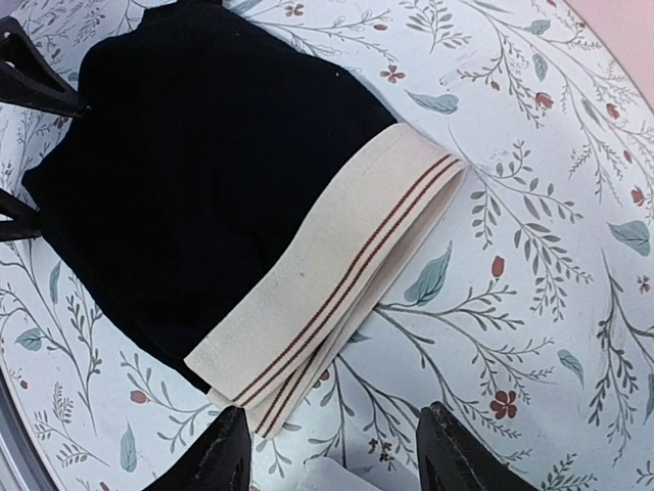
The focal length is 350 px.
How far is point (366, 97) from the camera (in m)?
0.16
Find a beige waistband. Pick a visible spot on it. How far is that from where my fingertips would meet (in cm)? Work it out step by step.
Where the fingertips would meet: pixel (333, 420), depth ~ 9.3 cm
Beige waistband: pixel (337, 266), depth ~ 13.8 cm
Ahead = object depth - fingertip depth = 13.8 - 9.3 = 4.5 cm
Right of the fingertips ~ 0.2 cm
Down from the fingertips ~ -4.3 cm
Total distance = sqrt(ahead**2 + right**2 + down**2) = sqrt(4.5**2 + 0.2**2 + (-4.3)**2) = 6.2 cm
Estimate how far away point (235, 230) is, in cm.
15.3
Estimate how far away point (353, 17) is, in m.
0.18
